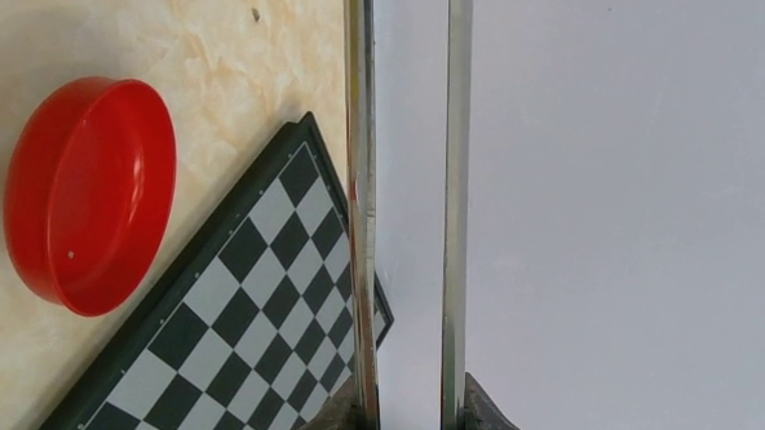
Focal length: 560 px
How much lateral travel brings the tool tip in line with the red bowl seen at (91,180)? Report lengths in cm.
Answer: 16.4 centimetres left.
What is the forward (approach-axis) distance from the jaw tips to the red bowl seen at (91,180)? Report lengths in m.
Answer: 0.143 metres.
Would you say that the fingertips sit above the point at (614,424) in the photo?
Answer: Yes.
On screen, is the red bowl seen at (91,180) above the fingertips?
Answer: Yes.
